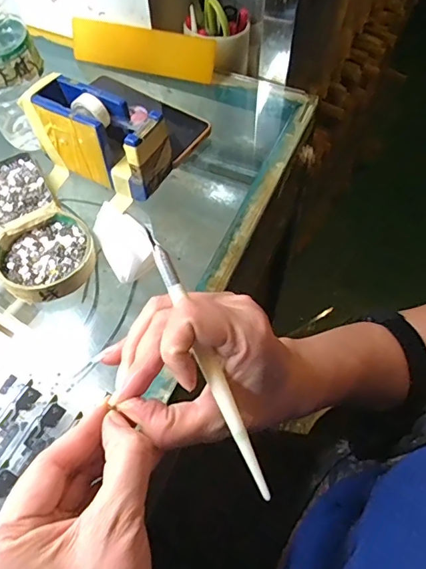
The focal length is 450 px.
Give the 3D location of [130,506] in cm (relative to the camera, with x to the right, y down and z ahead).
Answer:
(-3.6, 9.6, 20.8)

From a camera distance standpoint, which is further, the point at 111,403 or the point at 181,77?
the point at 181,77

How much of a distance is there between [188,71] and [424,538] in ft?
1.635

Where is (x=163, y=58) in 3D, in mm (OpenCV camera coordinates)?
(-61, -281, 528)

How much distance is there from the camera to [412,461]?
279 millimetres

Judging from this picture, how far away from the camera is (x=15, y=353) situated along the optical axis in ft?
1.145

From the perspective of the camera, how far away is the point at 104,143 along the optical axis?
38.8cm

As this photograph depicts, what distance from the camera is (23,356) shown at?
13.69 inches

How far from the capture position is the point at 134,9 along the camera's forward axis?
0.497 meters

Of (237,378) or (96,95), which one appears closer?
(237,378)

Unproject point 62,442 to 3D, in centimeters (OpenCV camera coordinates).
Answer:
(-7.2, 7.4, 22.4)

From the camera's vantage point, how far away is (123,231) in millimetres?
394

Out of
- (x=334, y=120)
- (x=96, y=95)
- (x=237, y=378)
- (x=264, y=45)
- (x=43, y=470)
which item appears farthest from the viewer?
(x=334, y=120)

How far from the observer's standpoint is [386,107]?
1.194 m

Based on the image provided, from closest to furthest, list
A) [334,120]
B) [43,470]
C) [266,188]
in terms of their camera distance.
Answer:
1. [43,470]
2. [266,188]
3. [334,120]

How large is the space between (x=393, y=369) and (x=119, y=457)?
208mm

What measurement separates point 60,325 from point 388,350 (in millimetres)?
251

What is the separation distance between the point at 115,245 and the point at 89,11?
34.9 centimetres

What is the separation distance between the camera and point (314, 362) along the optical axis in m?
0.299

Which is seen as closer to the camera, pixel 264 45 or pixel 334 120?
pixel 264 45

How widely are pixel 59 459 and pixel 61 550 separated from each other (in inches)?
1.43

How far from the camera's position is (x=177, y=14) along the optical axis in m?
0.542

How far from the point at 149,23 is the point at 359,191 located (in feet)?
3.952
